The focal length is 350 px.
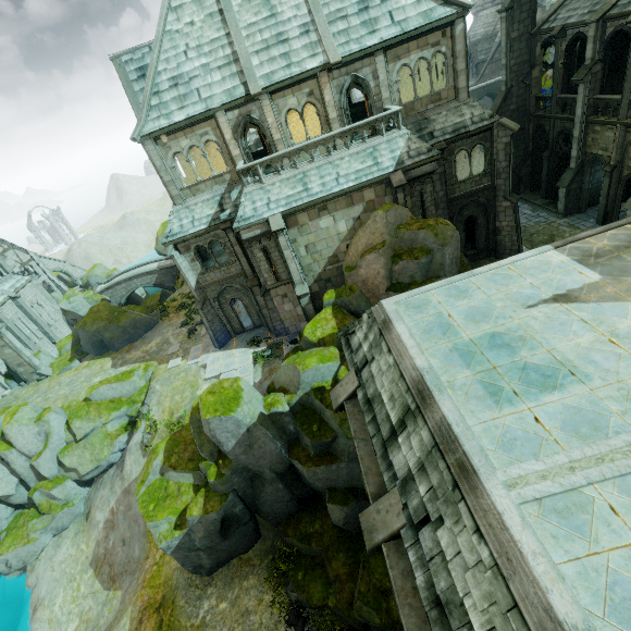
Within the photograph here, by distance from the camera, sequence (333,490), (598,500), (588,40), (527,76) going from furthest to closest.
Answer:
1. (527,76)
2. (588,40)
3. (333,490)
4. (598,500)

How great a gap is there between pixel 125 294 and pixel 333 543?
42132mm

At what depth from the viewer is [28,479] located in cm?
2434

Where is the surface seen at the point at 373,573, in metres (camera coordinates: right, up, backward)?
(2.28, -10.20, -13.68)

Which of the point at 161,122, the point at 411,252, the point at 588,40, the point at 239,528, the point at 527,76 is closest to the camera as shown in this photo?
the point at 239,528

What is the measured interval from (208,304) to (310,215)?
384 inches

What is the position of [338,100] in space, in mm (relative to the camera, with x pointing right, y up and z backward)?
(1296, 12070, -19703)

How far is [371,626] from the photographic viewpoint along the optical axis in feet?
44.6

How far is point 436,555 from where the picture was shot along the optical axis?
5.40 meters

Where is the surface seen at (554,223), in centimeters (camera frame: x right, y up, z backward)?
(1839, 708, -2722)

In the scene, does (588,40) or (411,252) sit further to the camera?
(588,40)

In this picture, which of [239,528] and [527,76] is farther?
[527,76]

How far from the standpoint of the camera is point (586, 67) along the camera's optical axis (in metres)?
22.2

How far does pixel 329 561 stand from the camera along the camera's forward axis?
1500cm

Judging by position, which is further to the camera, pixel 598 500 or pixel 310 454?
pixel 310 454

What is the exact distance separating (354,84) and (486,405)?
19842 mm

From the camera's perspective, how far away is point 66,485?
2430cm

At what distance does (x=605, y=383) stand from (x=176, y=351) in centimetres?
2710

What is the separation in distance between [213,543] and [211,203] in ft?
59.2

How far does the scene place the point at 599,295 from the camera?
23.3 feet

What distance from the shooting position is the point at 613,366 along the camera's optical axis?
5800 mm

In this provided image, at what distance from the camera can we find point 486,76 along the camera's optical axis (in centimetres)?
6038

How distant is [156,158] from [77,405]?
60.3 feet
